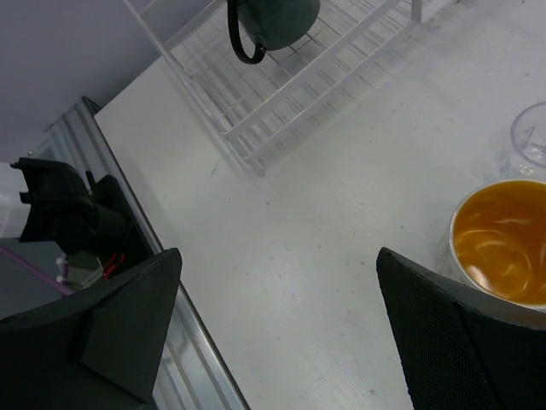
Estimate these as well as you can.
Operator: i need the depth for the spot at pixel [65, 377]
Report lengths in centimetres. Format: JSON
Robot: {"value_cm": 7.1}
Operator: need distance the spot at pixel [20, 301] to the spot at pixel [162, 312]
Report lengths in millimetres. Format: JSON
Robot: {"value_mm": 512}
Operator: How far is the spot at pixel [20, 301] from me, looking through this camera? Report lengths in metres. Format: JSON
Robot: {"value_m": 0.495}
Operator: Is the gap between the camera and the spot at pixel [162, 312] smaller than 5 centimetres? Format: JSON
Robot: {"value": false}
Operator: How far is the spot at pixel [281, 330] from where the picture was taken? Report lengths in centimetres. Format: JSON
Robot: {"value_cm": 36.2}
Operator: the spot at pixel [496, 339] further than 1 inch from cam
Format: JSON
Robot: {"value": true}
